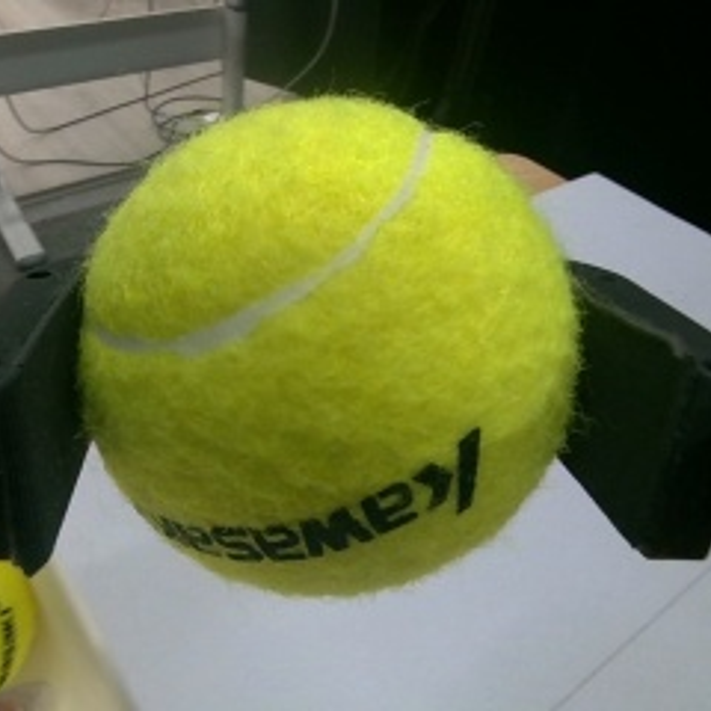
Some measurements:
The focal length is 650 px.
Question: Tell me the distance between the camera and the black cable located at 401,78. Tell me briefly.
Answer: Somewhere near 67.9 inches.

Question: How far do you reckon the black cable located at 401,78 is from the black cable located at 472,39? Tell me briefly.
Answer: About 11.6 inches.

